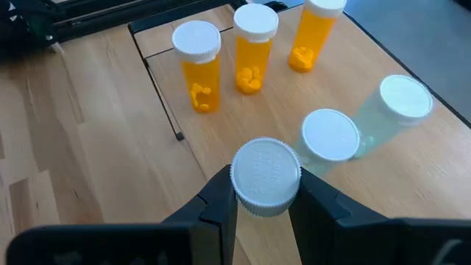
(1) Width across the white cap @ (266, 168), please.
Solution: 2.6 centimetres wide.
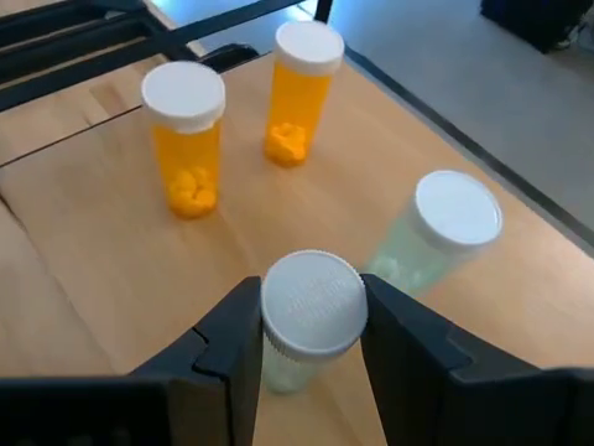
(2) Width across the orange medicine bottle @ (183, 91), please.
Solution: 2.3 centimetres wide.
